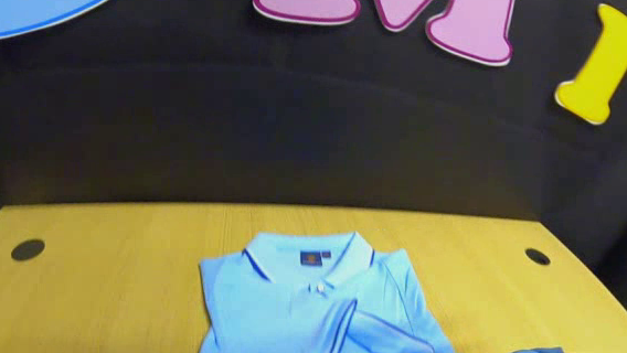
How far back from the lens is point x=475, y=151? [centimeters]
52.7
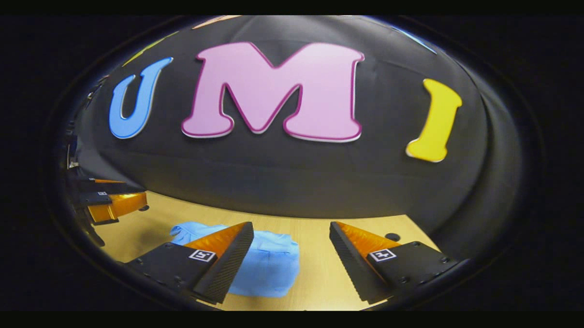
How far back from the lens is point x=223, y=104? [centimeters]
25.9
